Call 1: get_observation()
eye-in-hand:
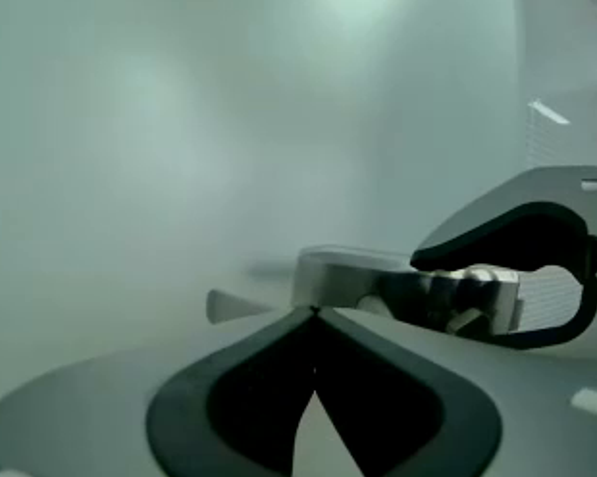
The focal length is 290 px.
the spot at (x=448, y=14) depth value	44.4 centimetres
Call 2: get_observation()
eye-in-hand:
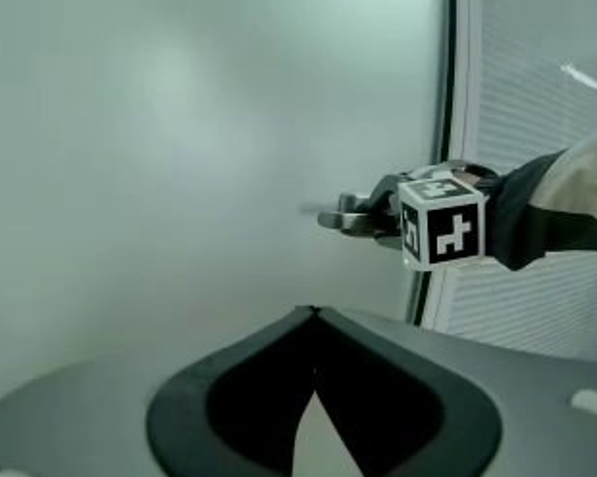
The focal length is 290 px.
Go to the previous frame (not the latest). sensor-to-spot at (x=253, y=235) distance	43.2 centimetres
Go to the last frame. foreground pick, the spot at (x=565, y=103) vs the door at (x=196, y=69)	the door at (x=196, y=69)
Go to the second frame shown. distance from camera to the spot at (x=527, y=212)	20.6 centimetres
